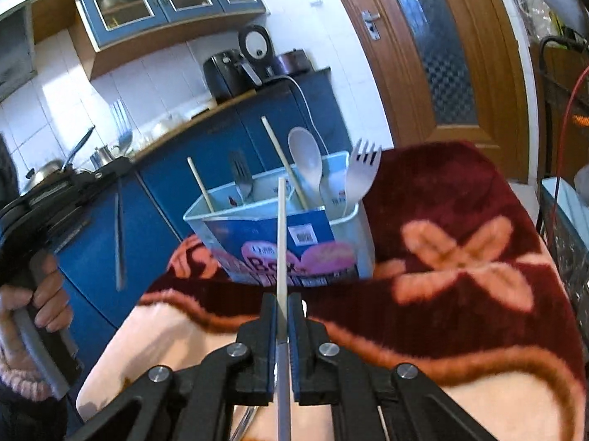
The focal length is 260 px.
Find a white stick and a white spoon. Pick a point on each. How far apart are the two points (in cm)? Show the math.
White stick: at (208, 200), depth ~ 31.6 cm
White spoon: at (303, 145), depth ~ 22.9 cm
Offset in the image plane ~ 12.0 cm
Depth offset = 31.6 - 22.9 = 8.7 cm
Total distance = sqrt(offset in the image plane**2 + depth offset**2) = sqrt(12.0**2 + 8.7**2) = 14.8 cm
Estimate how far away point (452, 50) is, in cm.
76.8
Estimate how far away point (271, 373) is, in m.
0.072
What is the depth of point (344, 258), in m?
0.230
